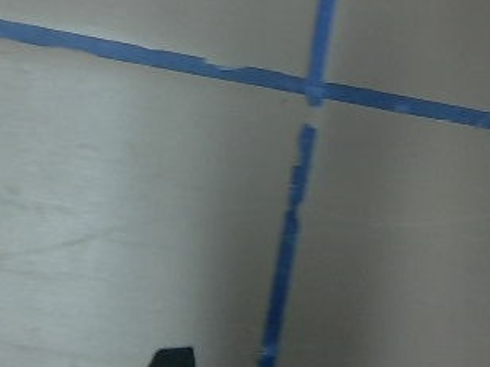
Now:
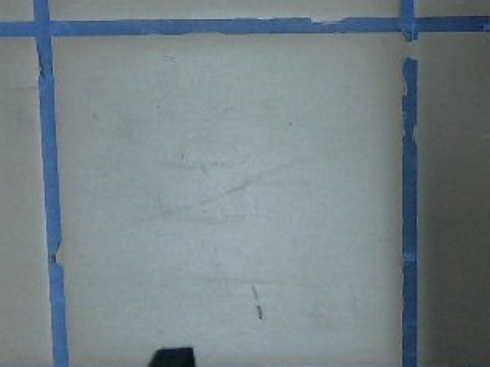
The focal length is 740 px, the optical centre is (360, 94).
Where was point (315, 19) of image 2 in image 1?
[210, 61]
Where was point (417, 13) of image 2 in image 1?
[327, 77]
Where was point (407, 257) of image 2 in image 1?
[266, 351]
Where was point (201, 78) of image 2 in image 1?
[60, 104]
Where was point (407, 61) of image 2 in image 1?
[306, 128]
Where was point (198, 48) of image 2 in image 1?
[64, 68]
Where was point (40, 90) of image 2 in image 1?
out of view
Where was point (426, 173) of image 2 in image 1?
[303, 256]
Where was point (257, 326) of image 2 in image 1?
out of view
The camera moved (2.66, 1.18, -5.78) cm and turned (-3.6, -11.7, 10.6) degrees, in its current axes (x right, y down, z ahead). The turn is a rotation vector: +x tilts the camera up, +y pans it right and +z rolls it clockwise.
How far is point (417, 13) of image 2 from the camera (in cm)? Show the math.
Match in image 1: (327, 77)
Lens distortion: small
Without the rotation = (327, 77) rotated by (3.6, 11.7, -10.6) degrees = (471, 22)
Disparity in x = 471 - 417 = 54 px
Pixels from centre = 471 - 360 = 111 px
Depth = (focal length × move right - pixels from centre × move ahead) / disparity = (740 × 2.66 - 111 × (-5.78)) / 54 = (1968.4 - (-641.58)) / 54 = 2609.98 / 54 = 48.3 cm
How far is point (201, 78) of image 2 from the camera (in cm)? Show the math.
Match in image 1: (60, 104)
Lens distortion: small
Without the rotation = (60, 104) rotated by (3.6, 11.7, -10.6) degrees = (226, 97)
Disparity in x = 226 - 201 = 25 px
Pixels from centre = 226 - 360 = -134 px
Depth = (focal length × move right - pixels from centre × move ahead) / disparity = (740 × 2.66 - (-134) × (-5.78)) / 25 = (1968.4 - 774.52) / 25 = 1193.88 / 25 = 47.8 cm
